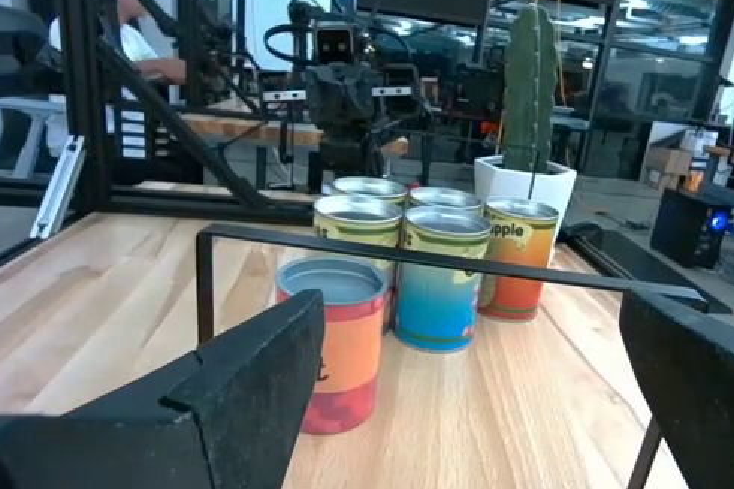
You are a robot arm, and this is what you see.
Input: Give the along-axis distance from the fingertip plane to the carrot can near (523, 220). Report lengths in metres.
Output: around 0.30 m
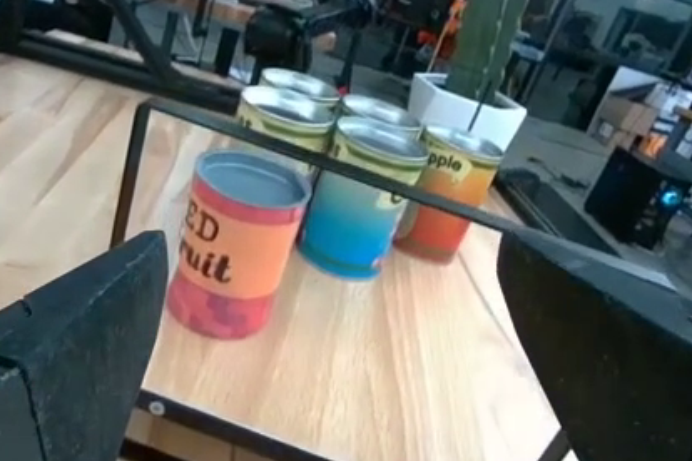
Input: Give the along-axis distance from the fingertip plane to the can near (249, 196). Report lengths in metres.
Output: around 0.15 m
